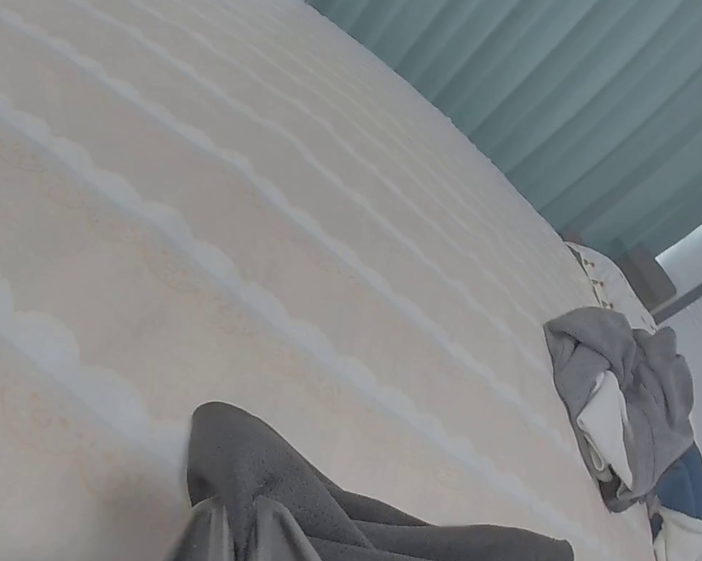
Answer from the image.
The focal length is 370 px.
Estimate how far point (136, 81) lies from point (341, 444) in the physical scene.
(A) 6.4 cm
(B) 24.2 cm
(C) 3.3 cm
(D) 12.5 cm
B
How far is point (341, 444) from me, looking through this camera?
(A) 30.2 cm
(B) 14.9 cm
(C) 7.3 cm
B
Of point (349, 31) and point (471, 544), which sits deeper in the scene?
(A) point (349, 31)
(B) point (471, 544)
A
